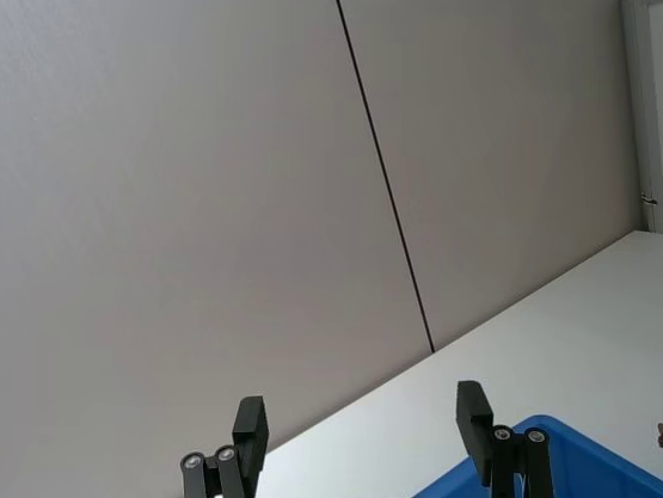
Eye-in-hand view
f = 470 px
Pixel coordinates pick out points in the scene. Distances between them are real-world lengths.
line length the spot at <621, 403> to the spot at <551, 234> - 29.6 cm.
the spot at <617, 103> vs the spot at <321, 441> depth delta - 17.8 cm.
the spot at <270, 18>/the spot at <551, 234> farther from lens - The spot at <551, 234>.
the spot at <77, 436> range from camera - 43.3 cm.
